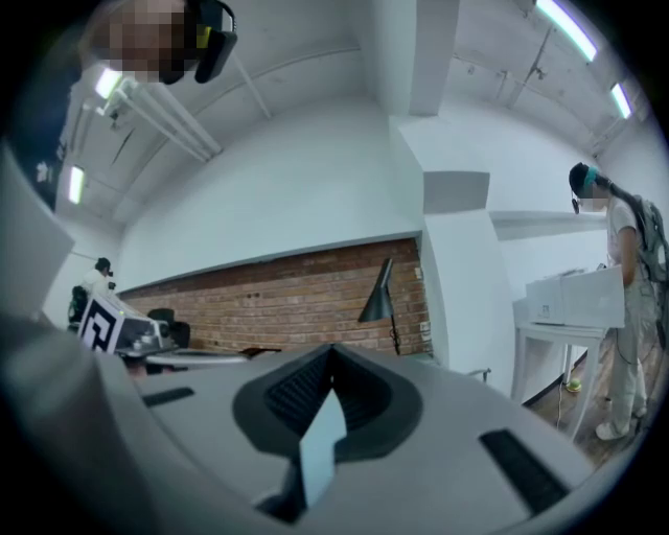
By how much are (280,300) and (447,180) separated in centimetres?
111.8

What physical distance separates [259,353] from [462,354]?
107.3 cm

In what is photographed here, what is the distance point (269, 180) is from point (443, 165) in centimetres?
106.5

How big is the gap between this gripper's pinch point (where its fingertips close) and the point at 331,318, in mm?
797

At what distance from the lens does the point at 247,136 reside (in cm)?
119.7

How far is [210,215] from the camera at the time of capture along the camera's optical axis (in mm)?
1030

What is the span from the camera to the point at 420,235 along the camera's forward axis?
2.565ft

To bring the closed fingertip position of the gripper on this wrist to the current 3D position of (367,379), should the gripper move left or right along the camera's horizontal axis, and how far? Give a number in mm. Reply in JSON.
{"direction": "right", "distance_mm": 23}

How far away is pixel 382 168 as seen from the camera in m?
0.85

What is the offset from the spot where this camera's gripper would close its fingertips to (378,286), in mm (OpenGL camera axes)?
(177, -24, -510)

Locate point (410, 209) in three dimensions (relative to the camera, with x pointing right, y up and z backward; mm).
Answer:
(399, 315, -777)

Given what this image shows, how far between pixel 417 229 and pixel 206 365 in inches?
34.96

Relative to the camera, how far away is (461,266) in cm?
62.3

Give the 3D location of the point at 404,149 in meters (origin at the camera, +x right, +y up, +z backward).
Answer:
(0.362, 0.633, -0.690)

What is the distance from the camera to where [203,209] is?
1.07 meters

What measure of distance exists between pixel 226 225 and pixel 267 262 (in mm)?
421

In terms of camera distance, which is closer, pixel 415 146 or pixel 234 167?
pixel 415 146

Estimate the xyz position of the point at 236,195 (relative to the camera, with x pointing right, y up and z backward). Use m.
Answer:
(-0.752, 0.543, -1.011)

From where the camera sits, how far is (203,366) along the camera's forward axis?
0.321 ft

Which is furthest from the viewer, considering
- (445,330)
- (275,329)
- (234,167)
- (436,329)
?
(234,167)

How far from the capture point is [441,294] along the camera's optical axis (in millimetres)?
629

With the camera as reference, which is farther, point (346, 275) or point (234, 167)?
point (234, 167)

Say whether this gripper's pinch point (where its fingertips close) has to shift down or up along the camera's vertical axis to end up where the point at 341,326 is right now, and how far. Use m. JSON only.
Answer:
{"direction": "down", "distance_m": 0.277}

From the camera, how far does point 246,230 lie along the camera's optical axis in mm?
925

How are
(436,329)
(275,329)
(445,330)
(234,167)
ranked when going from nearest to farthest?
(445,330) → (436,329) → (275,329) → (234,167)

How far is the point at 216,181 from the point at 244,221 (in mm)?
680
